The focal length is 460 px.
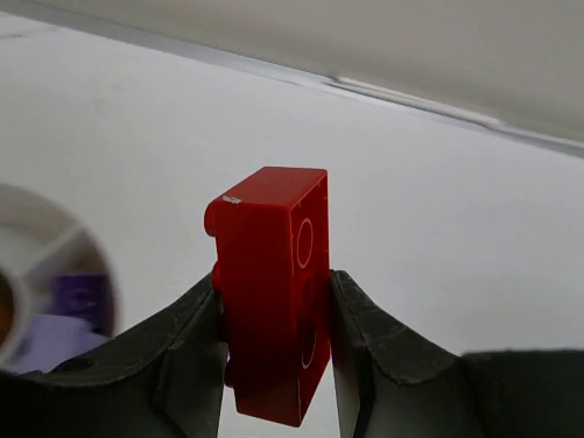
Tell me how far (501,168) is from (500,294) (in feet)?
0.486

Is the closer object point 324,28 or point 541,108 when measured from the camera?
point 324,28

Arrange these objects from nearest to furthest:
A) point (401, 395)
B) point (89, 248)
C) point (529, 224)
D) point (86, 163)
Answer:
point (401, 395) < point (89, 248) < point (86, 163) < point (529, 224)

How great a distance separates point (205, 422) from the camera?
0.352 feet

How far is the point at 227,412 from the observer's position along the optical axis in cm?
33.5

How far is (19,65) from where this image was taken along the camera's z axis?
1.190ft

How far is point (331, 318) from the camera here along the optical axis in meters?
0.129

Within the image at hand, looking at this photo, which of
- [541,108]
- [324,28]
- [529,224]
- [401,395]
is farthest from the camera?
[541,108]

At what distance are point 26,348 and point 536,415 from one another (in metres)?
0.230

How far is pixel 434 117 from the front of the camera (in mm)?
506

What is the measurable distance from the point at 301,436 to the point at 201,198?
205mm

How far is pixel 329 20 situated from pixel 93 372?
16.54 inches

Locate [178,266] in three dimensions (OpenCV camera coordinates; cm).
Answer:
(-8.8, 3.7, 35.7)

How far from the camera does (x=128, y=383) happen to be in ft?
0.200

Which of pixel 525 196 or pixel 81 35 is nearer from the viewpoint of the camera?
pixel 81 35

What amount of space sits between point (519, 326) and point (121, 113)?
1.396ft

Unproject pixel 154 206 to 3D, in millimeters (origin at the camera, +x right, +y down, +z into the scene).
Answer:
(-110, -10, 365)

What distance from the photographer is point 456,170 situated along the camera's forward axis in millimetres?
490

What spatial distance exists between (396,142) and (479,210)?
0.115m

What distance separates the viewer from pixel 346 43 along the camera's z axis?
455 mm

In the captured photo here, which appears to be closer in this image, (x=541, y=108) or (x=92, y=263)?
(x=92, y=263)

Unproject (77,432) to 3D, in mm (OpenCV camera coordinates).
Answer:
(-24, 24, 51)

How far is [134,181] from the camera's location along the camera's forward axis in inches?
14.40
